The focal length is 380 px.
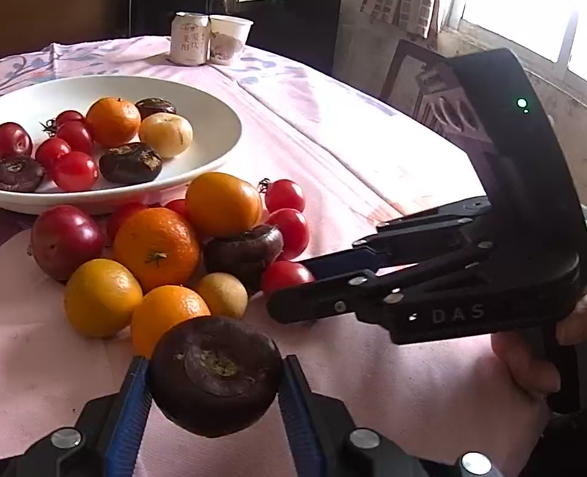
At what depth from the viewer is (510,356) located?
18.0cm

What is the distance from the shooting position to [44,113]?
1.029 ft

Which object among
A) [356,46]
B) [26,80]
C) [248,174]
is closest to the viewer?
[248,174]

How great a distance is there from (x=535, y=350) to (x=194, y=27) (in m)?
0.612

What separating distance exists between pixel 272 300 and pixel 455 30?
1.707 m

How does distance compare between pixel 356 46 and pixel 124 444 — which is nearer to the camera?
pixel 124 444

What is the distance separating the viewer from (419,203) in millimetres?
353

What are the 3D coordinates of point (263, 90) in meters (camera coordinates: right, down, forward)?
(-0.035, -0.210, 0.516)

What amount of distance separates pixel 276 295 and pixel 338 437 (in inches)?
4.39

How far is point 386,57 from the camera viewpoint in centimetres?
154.6

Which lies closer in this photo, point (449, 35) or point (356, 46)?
point (449, 35)

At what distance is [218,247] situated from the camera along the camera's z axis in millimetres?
194

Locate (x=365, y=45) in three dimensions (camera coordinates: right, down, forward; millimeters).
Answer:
(364, -880, 1592)

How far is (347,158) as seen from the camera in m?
0.392

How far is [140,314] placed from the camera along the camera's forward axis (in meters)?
0.150

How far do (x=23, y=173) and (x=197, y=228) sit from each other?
13.2 cm

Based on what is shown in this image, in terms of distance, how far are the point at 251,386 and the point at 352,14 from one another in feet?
6.110

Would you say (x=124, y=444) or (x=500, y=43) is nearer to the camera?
(x=124, y=444)

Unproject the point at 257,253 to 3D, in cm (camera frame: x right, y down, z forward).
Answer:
(-1.9, 0.8, 19.8)

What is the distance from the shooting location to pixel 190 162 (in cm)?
29.8

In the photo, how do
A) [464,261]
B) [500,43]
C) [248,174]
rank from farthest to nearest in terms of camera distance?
[500,43], [248,174], [464,261]

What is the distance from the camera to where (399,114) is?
55.9cm

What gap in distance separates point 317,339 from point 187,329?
10.0 centimetres
